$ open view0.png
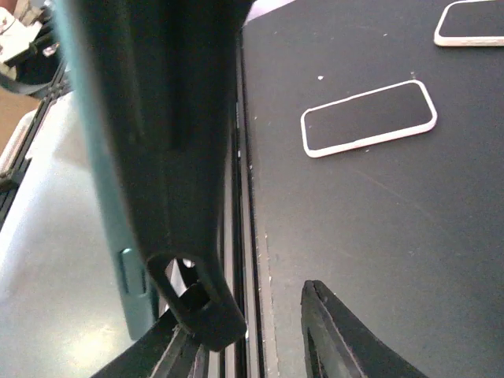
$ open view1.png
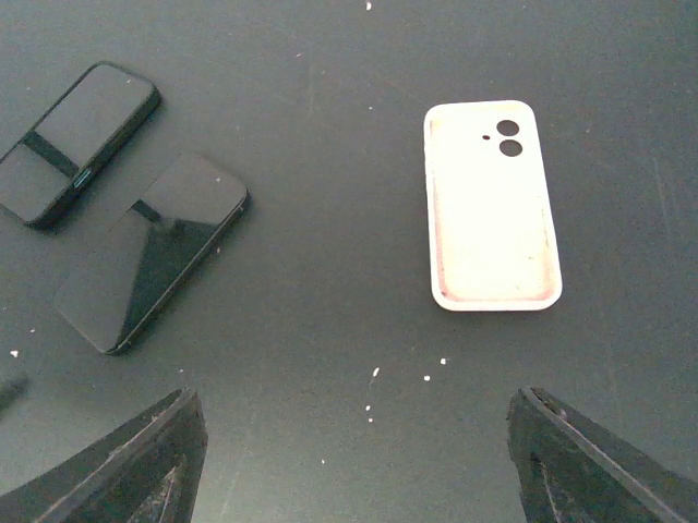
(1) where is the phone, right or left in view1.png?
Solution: Left.
